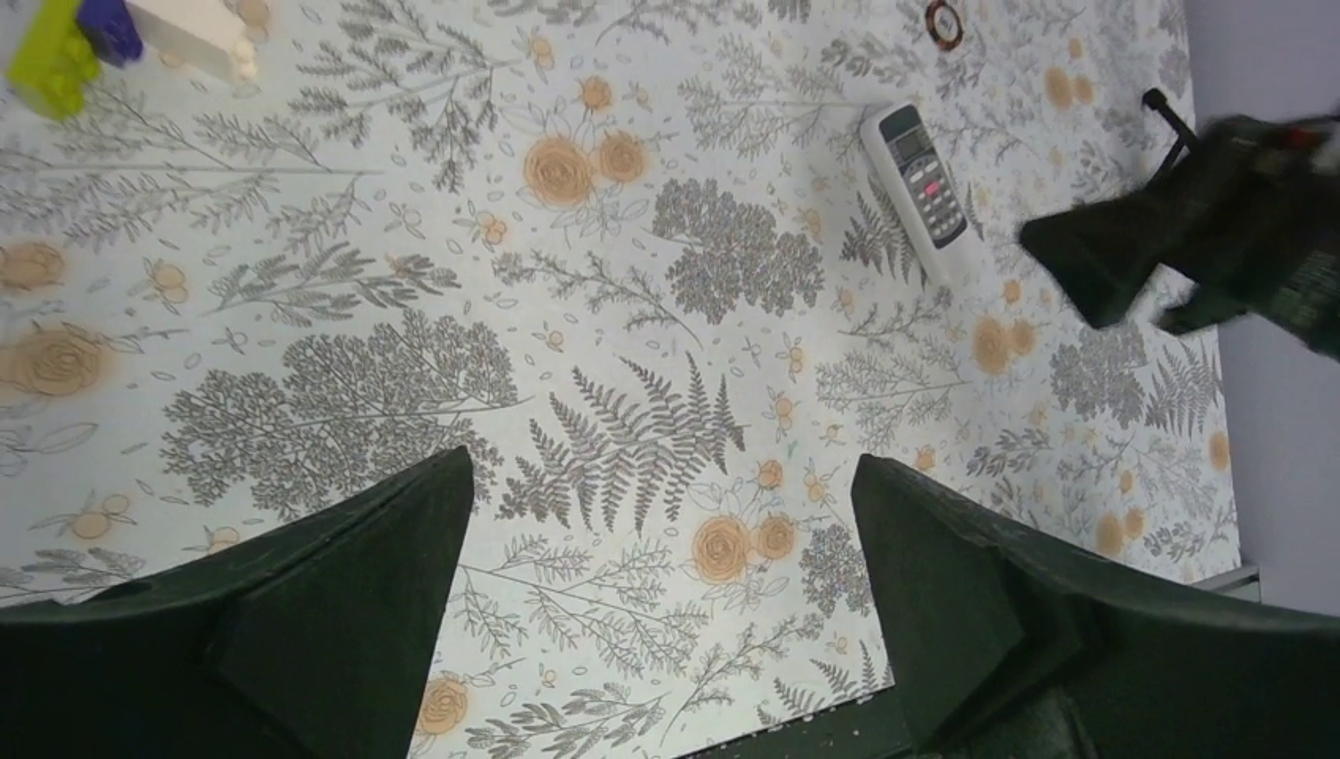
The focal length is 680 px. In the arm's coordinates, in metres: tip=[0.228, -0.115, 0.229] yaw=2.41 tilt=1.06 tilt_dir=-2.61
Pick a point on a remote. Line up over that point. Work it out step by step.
Remote: pixel (909, 165)
Where the gripper would land: (461, 465)
Gap right in the image: about 0.303 m
Gap up in the image: about 0.214 m
Image right, in the arm's axes = (cos(yaw), sin(yaw)) = (cos(2.41), sin(2.41)) = (-0.744, 0.668)
Image up, in the arm's axes = (-sin(yaw), cos(yaw)) = (-0.668, -0.744)
Move = gap right * image right + gap up * image up = 0.303 * (-0.744, 0.668) + 0.214 * (-0.668, -0.744) = (-0.368, 0.043) m
New position = tip + move = (0.228, -0.115) + (-0.368, 0.043) = (-0.140, -0.072) m
Distance to move = sqrt((-0.368)^2 + 0.043^2) = 0.371 m
Lined up before the move (within 0.02 m)? 0.371 >= 0.02, so no
